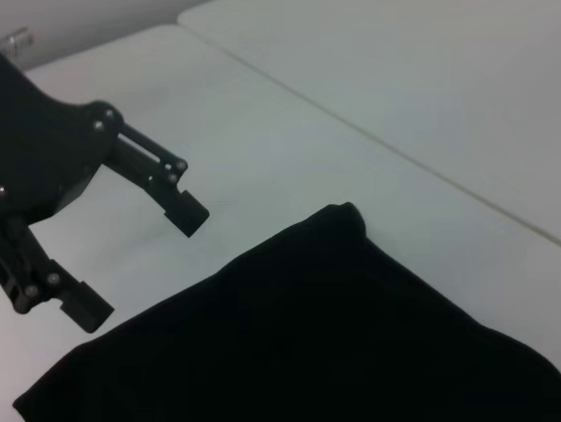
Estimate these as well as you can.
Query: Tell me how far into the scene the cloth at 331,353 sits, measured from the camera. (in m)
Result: 0.364 m.
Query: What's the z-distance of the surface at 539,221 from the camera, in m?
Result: 0.439 m.
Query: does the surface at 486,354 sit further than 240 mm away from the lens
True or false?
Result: True.
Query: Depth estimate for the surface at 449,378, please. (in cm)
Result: 34.7 cm.
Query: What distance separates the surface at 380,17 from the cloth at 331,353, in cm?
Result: 49.8 cm.
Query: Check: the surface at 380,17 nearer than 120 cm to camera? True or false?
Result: True.
